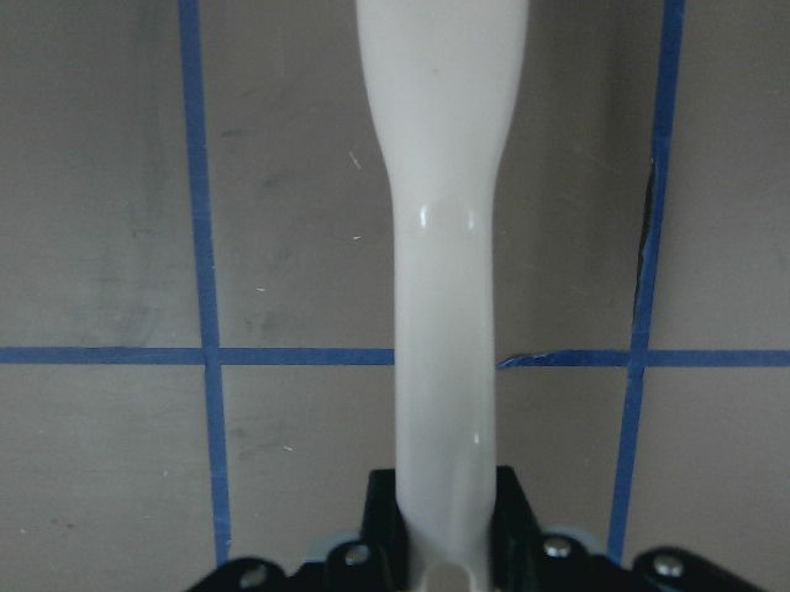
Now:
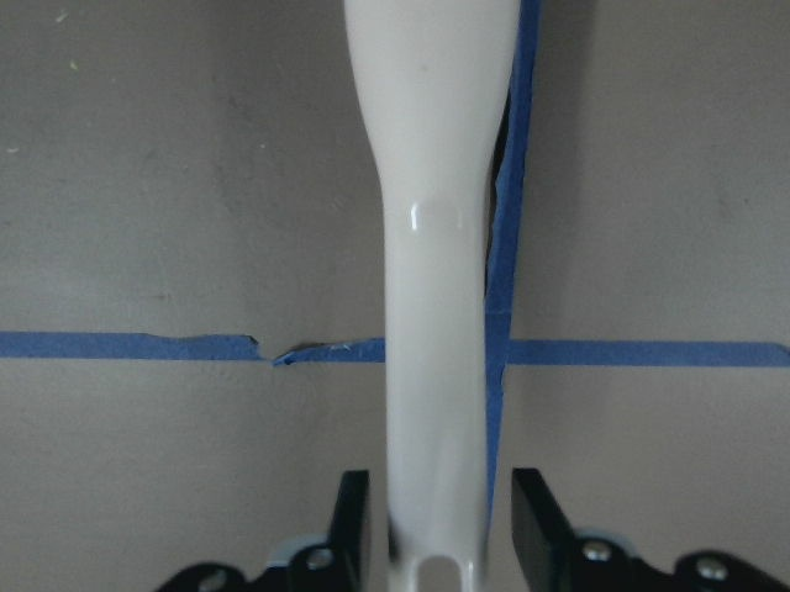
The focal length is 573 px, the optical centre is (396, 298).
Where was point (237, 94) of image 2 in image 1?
hidden
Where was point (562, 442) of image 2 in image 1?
[682, 421]
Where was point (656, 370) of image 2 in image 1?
[743, 370]
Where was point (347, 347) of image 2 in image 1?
[544, 356]
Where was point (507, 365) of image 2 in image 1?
[647, 367]
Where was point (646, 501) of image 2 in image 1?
[739, 464]
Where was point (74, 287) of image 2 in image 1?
[378, 319]
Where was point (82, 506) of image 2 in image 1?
[357, 468]
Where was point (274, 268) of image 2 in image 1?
[503, 305]
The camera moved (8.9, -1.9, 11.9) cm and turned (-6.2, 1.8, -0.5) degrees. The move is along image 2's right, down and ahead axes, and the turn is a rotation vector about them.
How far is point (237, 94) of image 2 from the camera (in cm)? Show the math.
Match in image 1: hidden, so can't triangulate
Estimated depth: about 17.3 cm
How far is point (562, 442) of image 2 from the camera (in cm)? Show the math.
Match in image 1: (682, 421)
Lens distortion: small
Corrected for the turn = (682, 421) rotated by (6.2, -1.8, 0.5) degrees = (654, 358)
Parallax in x = 654 - 562 = 92 px
Pixels from centre = 654 - 396 = 258 px
Depth = (focal length * move right - pixels from centre * move ahead) / parallax = (573 * 8.9 - 258 * 11.9) / 92 = (5099.7 - 3070.2) / 92 = 2029.5 / 92 = 22.1 cm
